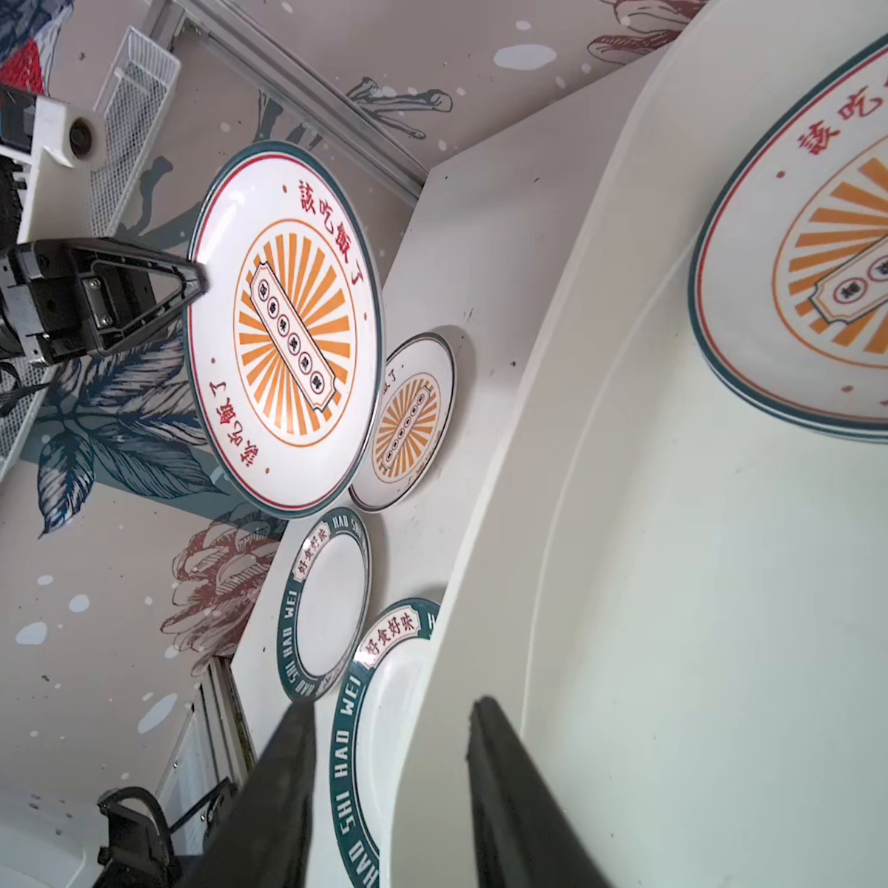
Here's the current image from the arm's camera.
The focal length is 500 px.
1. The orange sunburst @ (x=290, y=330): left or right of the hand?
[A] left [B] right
[A] left
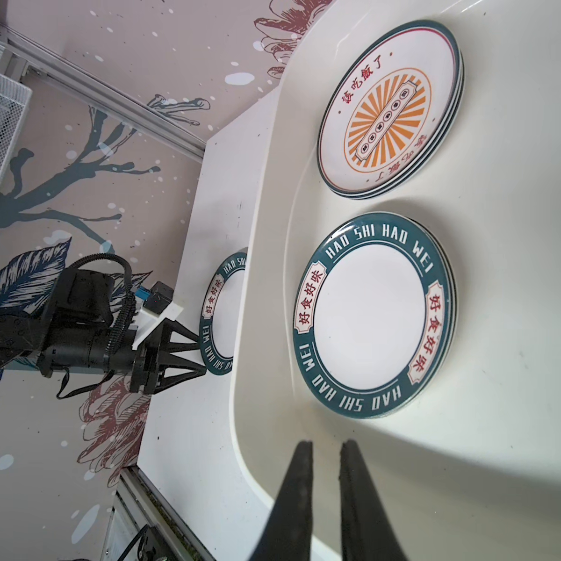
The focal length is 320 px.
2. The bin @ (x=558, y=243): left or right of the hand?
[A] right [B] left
[A] right
